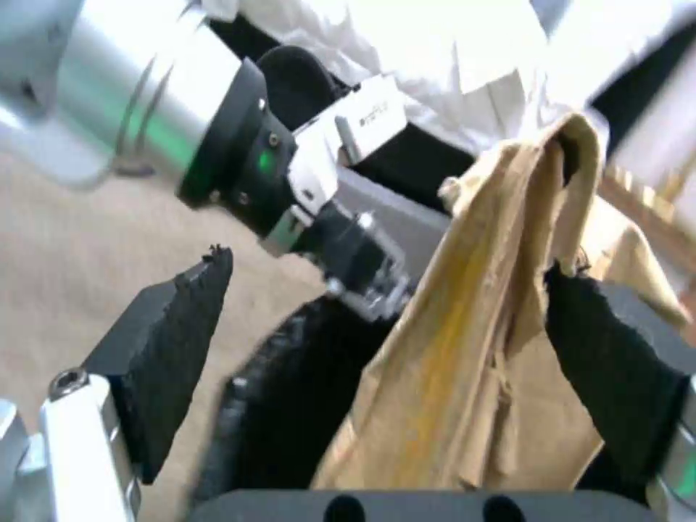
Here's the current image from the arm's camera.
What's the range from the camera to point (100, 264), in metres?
That's 0.591 meters.
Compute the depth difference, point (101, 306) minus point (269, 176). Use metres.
By about 0.358 meters.
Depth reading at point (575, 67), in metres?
0.901 meters from the camera.
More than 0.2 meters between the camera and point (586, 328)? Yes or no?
No
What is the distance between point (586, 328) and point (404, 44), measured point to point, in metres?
approx 0.707 meters
